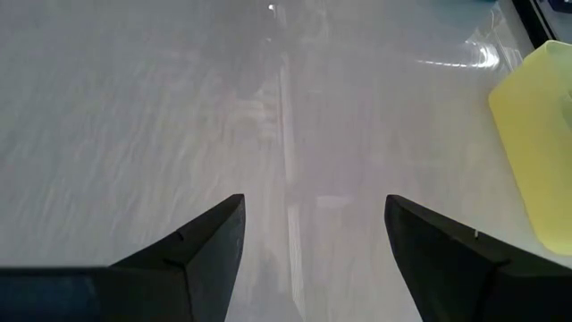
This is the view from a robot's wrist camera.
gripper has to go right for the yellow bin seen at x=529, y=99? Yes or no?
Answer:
yes
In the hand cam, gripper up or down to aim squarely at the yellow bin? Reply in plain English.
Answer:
From the wrist cam's viewpoint, getting the tool on the yellow bin means going up.
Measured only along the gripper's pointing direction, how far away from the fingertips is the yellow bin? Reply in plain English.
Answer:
The approach-axis offset between the TCP and the yellow bin is 17.0 centimetres.
